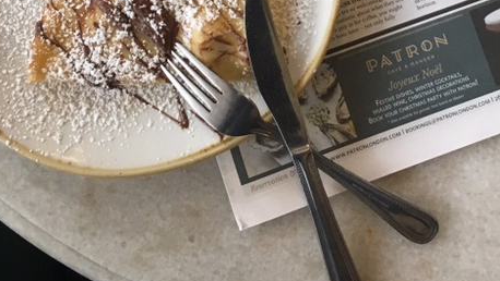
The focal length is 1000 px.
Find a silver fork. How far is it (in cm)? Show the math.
Pixel: (250, 123)
Edges: (165, 64), (433, 236)
Apparent span = sqrt((433 - 165)^2 + (236 - 64)^2) = 318 px
Real span: about 19.0 cm
Depth = focal length * real span / apparent span = 1000 * 19.0 / 318 = 59.7 cm
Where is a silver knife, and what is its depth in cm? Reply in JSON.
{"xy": [300, 153], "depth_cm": 61.4}
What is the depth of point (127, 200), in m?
0.64
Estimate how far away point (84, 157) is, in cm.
61.0
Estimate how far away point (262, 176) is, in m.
0.65
